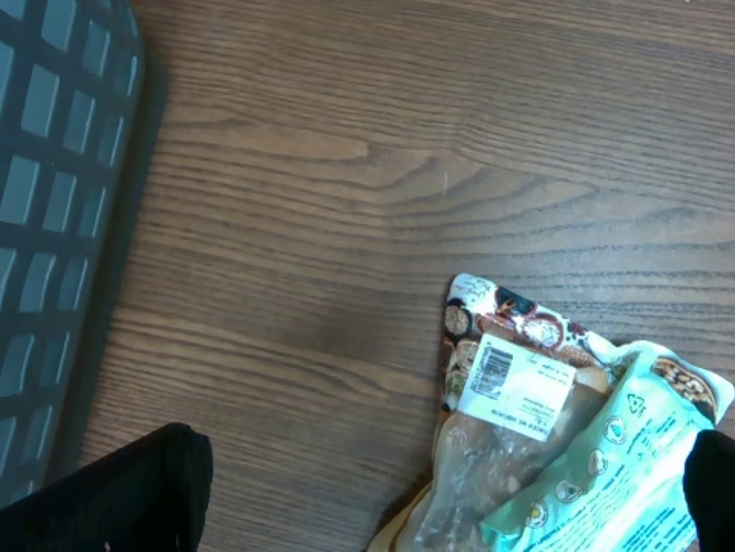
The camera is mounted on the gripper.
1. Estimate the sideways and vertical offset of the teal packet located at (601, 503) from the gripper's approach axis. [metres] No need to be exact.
You'd move 0.07 m to the right and 0.12 m down.
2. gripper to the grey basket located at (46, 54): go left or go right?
Left, that's it.
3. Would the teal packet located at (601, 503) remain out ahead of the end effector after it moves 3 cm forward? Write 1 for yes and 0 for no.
1
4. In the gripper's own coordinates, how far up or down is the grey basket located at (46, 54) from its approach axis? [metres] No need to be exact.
The gripper's vertical error to the grey basket located at (46, 54), expressed in its own frame, is 0.07 m up.
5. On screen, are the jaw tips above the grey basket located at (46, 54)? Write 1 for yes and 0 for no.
0.
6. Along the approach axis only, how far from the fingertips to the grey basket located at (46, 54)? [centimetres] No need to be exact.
The grey basket located at (46, 54): 14 cm.
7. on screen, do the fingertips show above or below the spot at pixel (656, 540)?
In the photo, the fingertips are above the spot at pixel (656, 540).
